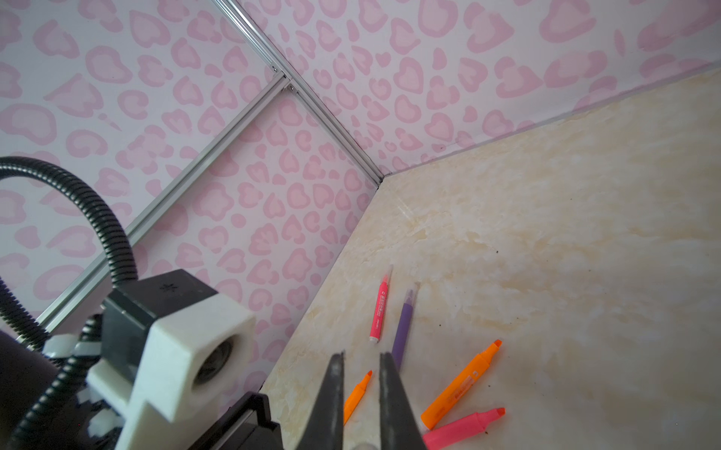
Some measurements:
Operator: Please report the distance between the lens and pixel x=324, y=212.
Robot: 77.8 cm
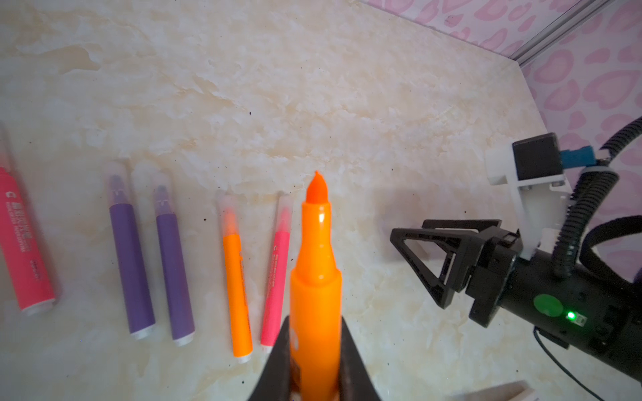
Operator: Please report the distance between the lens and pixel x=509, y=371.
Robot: 28.8 cm
